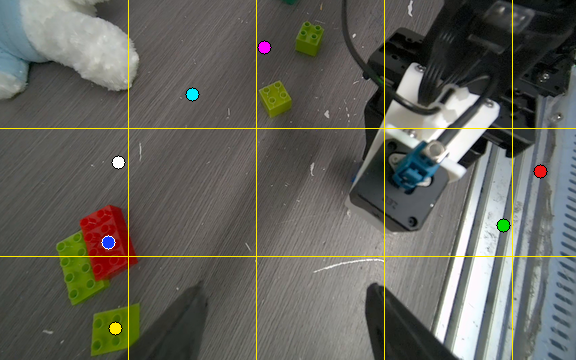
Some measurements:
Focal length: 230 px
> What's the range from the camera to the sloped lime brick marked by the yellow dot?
0.206 metres
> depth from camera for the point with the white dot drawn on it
0.270 metres
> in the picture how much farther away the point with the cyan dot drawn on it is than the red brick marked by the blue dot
0.075 metres
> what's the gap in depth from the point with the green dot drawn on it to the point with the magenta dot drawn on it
0.057 metres
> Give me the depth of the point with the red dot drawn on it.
0.288 metres
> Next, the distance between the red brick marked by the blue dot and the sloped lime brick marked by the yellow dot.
0.074 metres
